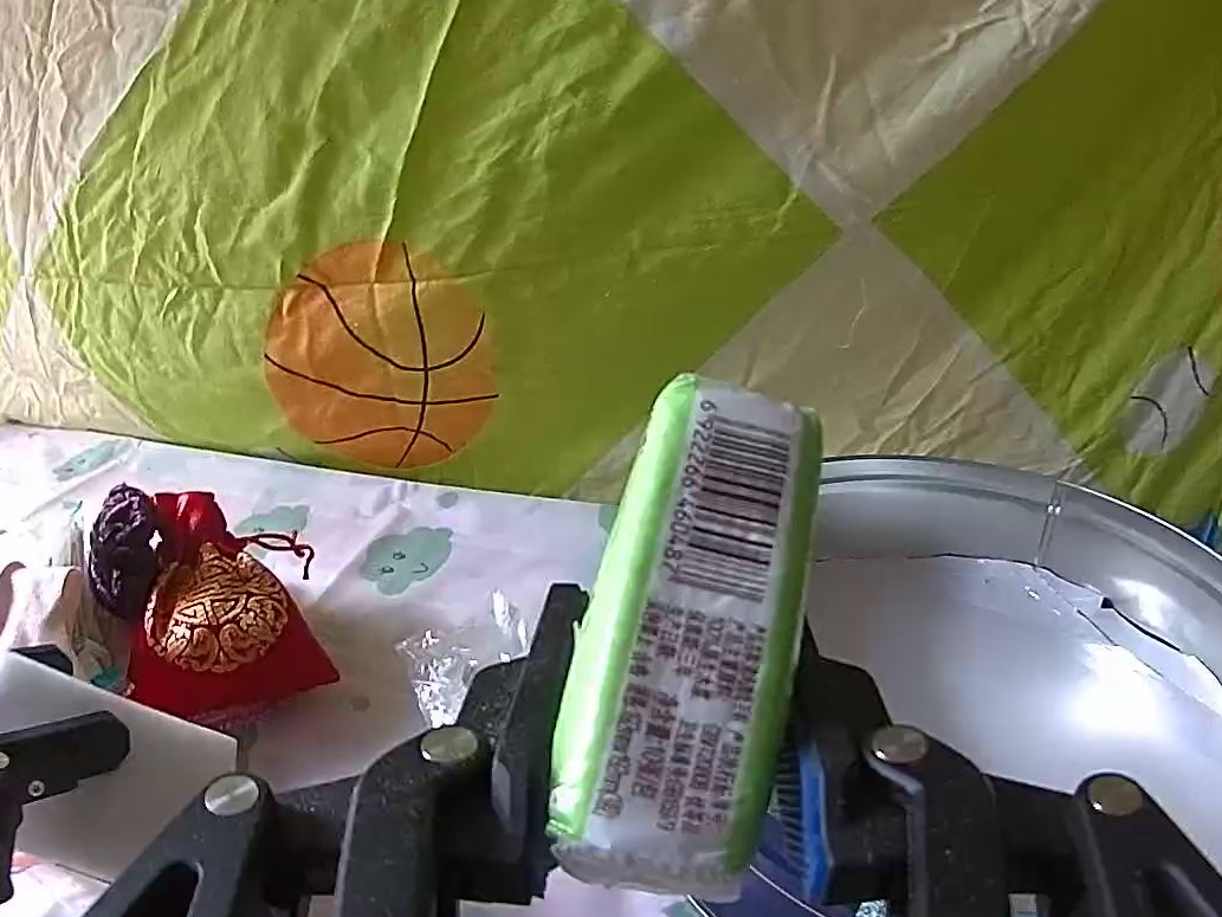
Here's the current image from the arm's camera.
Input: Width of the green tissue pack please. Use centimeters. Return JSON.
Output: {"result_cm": 2.7}
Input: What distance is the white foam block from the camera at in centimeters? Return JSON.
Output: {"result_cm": 15.2}
